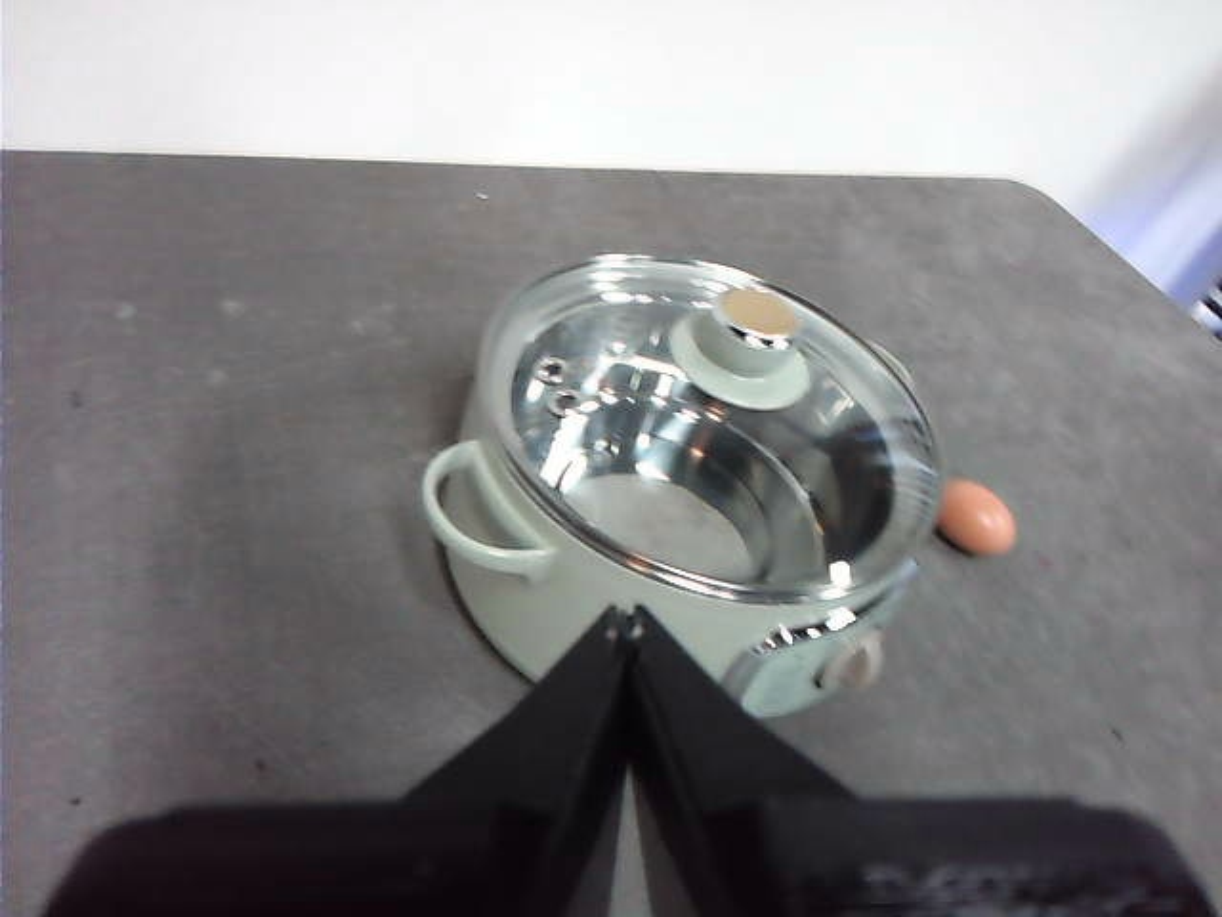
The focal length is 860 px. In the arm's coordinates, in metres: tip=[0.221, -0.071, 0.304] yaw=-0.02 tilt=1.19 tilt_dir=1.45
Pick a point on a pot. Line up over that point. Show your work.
Pot: at (573, 583)
Where the gripper would land: below the image
Gap right in the image ~ 0.020 m
Gap up in the image ~ 0.151 m
Image right, in the arm's axes = (cos(yaw), sin(yaw)) = (cos(-0.02), sin(-0.02)) = (1.000, -0.020)
Image up, in the arm's axes = (-sin(yaw), cos(yaw)) = (0.020, 1.000)
Move = gap right * image right + gap up * image up = 0.020 * (1.000, -0.020) + 0.151 * (0.020, 1.000) = (0.023, 0.151) m
Goal = tip + move = (0.221, -0.071) + (0.023, 0.151) = (0.244, 0.080) m
Distance to move = sqrt(0.023**2 + 0.151**2) = 0.153 m
Lined up before moving (within 0.02 m)? 0.153 >= 0.02, so no
